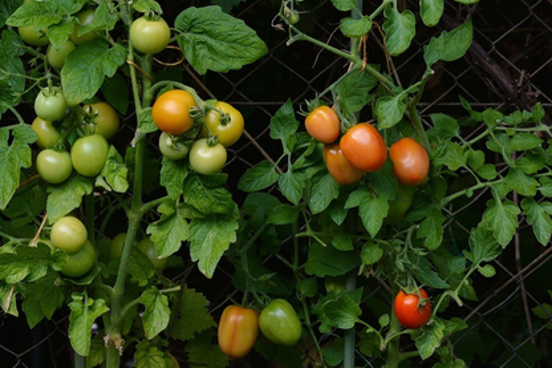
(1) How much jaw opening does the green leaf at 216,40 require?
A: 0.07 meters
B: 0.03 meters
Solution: A
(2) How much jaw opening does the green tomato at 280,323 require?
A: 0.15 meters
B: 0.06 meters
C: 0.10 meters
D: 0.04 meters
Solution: D
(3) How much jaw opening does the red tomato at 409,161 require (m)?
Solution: 0.04 meters
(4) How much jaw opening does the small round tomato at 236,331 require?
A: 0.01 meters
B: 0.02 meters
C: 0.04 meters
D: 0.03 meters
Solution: C
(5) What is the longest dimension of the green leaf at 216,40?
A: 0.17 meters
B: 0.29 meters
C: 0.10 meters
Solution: C
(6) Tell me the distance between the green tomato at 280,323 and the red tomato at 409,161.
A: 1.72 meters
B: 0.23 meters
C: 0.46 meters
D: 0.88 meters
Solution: B
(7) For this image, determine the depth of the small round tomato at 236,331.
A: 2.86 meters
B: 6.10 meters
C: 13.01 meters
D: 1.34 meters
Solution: D
